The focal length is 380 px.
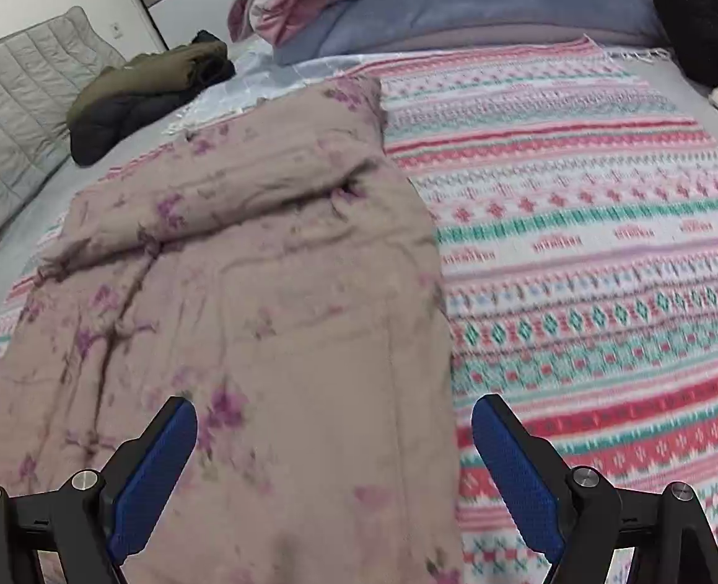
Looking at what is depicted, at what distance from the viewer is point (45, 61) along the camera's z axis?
902mm

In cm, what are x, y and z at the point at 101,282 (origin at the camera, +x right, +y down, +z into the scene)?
(-29.8, -1.1, 37.0)

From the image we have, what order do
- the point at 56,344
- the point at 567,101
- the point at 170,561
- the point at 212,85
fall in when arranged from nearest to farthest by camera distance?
the point at 170,561 < the point at 56,344 < the point at 567,101 < the point at 212,85

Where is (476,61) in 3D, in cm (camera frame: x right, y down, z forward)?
(20.8, -39.1, 54.3)

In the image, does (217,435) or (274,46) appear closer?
(217,435)

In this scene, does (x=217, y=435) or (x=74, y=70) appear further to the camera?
(x=74, y=70)

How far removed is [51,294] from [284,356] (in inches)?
15.44

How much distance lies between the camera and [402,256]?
0.852ft

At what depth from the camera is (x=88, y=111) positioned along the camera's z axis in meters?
0.837

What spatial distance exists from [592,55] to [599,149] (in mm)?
342

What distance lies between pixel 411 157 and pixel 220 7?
2.009 m

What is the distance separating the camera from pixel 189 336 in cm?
27.9

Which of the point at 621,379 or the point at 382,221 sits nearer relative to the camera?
the point at 621,379

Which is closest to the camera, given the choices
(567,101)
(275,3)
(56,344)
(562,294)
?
(562,294)

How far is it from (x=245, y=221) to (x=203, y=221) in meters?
0.046

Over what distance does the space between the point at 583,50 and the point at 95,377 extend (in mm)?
850

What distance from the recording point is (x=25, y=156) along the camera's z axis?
82.4 centimetres

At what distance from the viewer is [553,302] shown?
9.38 inches

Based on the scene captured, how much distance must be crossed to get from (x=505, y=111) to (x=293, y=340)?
377 mm

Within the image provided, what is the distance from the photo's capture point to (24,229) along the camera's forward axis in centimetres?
70.1

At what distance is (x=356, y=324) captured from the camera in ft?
0.783

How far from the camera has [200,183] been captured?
367 millimetres

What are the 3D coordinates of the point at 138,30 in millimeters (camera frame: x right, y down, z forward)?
(-1209, -1480, 1494)
